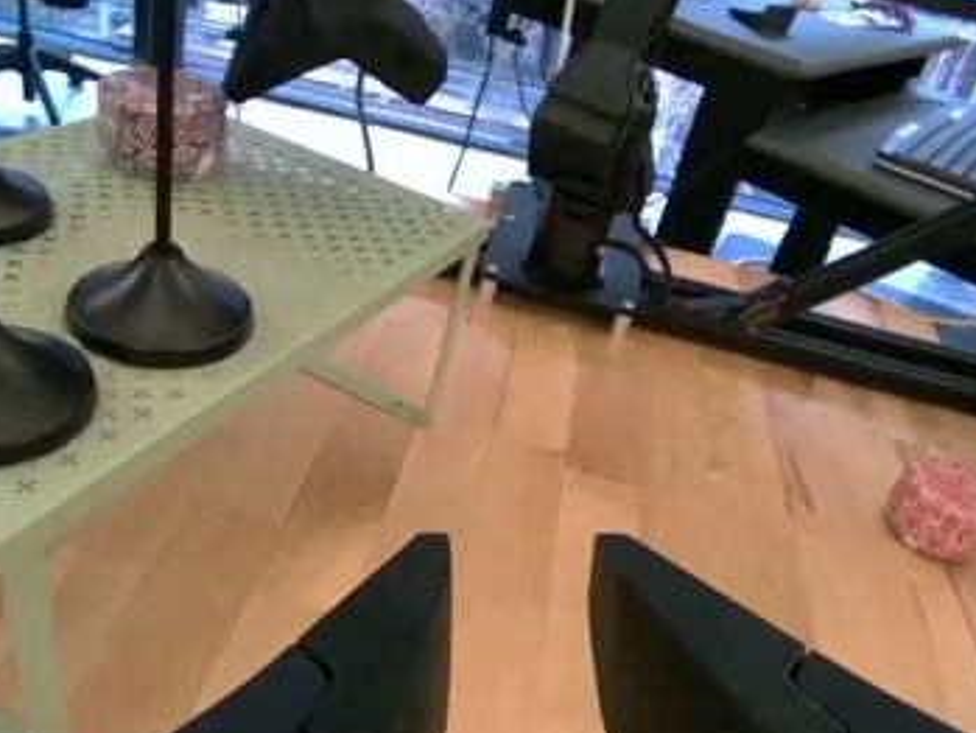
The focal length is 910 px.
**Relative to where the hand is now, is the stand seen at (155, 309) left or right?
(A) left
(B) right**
A

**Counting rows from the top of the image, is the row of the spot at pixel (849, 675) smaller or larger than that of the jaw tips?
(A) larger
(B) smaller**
A

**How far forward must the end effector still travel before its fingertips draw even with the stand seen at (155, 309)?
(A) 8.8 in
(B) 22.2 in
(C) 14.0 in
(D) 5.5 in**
A

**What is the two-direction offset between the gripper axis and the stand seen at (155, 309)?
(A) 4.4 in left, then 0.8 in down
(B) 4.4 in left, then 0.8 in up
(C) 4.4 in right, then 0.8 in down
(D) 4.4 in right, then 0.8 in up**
A

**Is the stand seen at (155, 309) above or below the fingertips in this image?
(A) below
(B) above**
B

